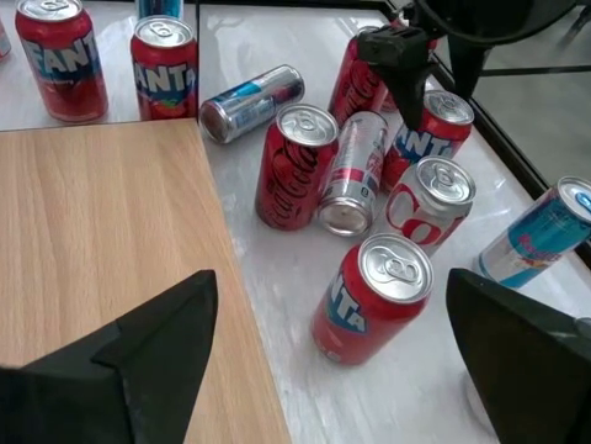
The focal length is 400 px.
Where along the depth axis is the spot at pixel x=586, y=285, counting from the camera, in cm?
45.1 cm or so.
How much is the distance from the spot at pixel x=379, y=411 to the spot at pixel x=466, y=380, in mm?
It comes to 89 mm.
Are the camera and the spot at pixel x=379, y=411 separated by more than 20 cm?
Yes.
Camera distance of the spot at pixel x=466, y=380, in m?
Depth: 0.356 m.
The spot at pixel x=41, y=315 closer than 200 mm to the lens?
No.
